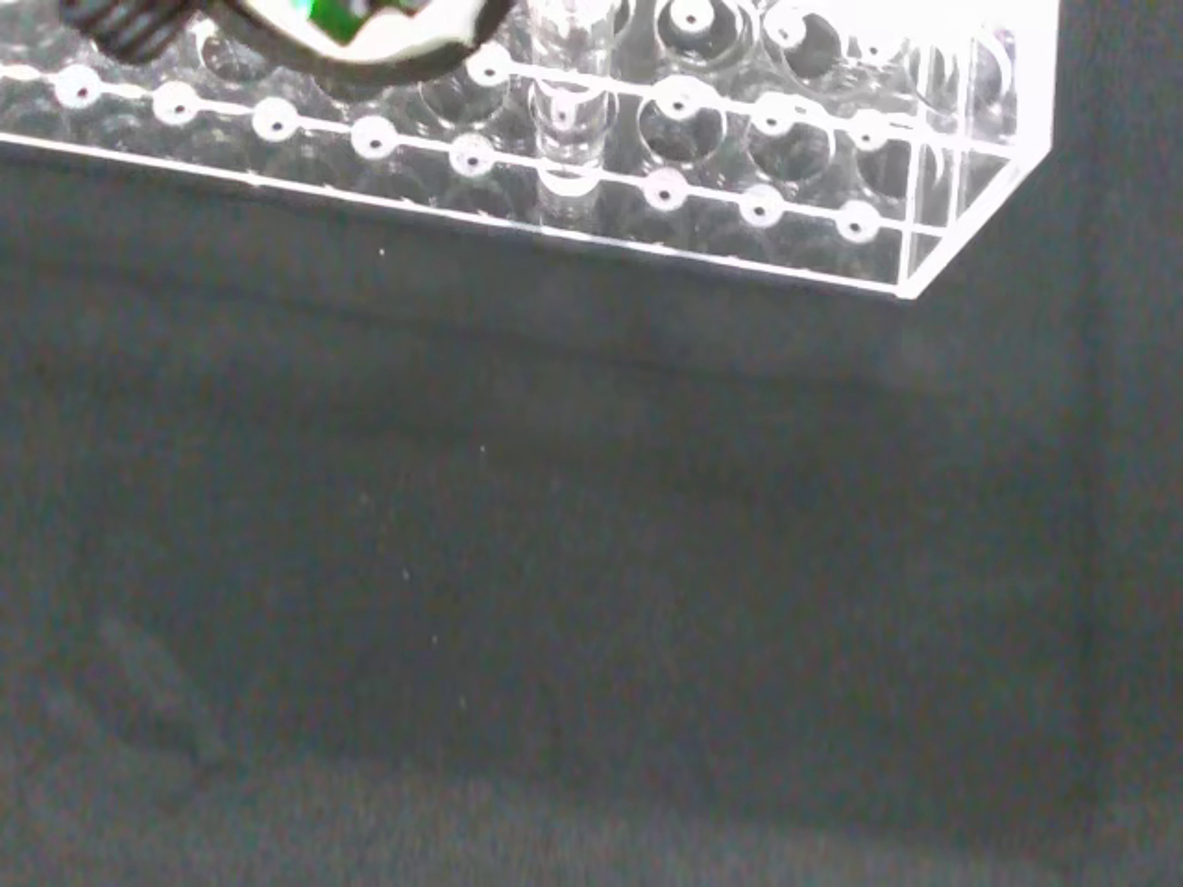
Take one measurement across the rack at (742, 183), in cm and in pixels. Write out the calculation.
Real size: about 22.8 cm
Opposite edges: (32, 149), (1048, 149)
Size in the image = 1048 - 32 = 1016 px
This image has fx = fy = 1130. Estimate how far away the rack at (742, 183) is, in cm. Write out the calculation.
Distance = focal length * real size / size in the image = 1130 * 22.8 / 1016 = 25.4 cm
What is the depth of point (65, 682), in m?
0.245
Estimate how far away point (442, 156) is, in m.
0.277
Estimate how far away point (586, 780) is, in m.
0.247
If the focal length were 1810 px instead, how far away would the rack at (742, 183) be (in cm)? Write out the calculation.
Distance = focal length * real size / size in the image = 1810 * 22.8 / 1016 = 40.6 cm
